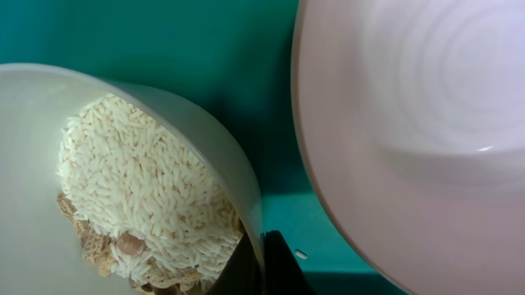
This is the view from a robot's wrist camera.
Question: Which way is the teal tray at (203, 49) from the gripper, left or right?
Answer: left

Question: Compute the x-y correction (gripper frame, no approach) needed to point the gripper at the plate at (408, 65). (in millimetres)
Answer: right: 47 millimetres; up: 59 millimetres

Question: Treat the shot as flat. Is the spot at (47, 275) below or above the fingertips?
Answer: below

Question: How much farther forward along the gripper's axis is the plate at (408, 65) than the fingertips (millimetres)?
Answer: 17 millimetres

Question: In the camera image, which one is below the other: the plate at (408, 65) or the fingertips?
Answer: the fingertips

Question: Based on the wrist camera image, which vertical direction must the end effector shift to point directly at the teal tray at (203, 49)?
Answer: up

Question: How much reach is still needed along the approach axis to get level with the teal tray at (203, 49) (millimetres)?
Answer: 35 millimetres

